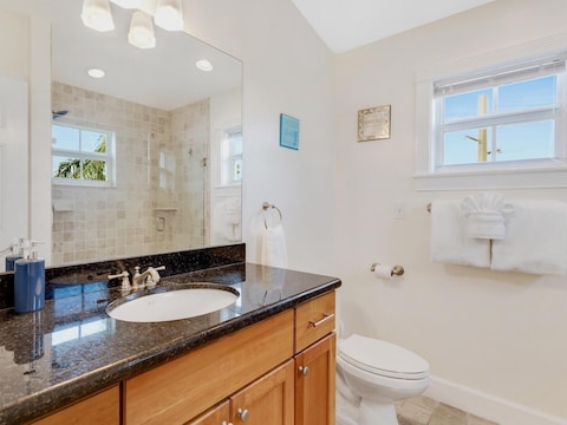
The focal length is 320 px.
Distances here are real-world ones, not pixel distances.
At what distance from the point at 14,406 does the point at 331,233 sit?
2127 millimetres

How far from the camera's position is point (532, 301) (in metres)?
1.83

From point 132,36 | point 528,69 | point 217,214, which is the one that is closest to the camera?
point 132,36

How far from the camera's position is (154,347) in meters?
0.62

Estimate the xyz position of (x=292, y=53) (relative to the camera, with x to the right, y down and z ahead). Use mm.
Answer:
(44, -987, 2005)

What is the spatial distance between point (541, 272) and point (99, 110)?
2.11 meters

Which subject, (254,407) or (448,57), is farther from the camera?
(448,57)

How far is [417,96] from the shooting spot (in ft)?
6.94

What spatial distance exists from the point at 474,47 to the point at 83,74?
2061 millimetres

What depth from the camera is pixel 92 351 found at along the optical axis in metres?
0.60

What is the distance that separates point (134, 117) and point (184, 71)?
14.3 inches

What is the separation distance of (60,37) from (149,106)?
359mm

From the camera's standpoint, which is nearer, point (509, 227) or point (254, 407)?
point (254, 407)

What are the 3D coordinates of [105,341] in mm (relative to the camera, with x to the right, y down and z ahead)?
(-381, 276, 647)

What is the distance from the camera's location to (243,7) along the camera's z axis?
1.65 meters

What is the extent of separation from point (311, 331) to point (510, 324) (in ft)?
4.42

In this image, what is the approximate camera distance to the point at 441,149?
2112 mm

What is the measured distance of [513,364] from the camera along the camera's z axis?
1881mm

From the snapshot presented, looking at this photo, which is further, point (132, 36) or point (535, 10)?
point (535, 10)

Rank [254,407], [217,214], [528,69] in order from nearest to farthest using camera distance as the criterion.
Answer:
[254,407] → [217,214] → [528,69]

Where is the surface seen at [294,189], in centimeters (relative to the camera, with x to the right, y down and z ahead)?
(6, -15, 204)

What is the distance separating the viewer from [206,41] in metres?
1.46

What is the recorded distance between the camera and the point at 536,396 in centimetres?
183
